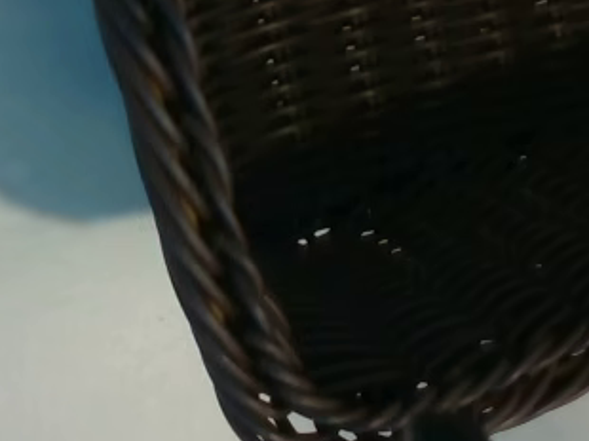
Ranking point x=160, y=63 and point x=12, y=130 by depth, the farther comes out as point x=12, y=130.
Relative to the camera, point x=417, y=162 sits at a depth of 9 inches.
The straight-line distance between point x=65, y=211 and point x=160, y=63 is 3 inches.
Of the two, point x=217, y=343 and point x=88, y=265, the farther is point x=88, y=265.
